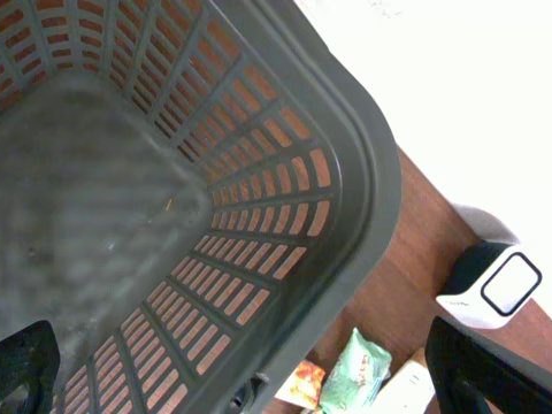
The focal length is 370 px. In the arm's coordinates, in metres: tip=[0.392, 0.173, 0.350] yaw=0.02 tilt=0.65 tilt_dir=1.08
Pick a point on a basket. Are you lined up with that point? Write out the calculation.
Basket: pixel (137, 165)
Spot straight below the gripper: (136, 266)
Error right in the image ≈ -0.003 m
Error up in the image ≈ 0.112 m
Image right, in the arm's axes = (cos(yaw), sin(yaw)) = (cos(0.02), sin(0.02)) = (1.000, 0.020)
Image up, in the arm's axes = (-sin(yaw), cos(yaw)) = (-0.020, 1.000)
Move = error right × image right + error up × image up = -0.003 × (1.000, 0.020) + 0.112 × (-0.020, 1.000) = (-0.005, 0.112) m
New position = tip + move = (0.392, 0.173) + (-0.005, 0.112) = (0.387, 0.285) m
Length of the move = √((-0.005)² + 0.112²) = 0.112 m
Lined up (within 0.02 m)? 0.112 ≥ 0.02, so no
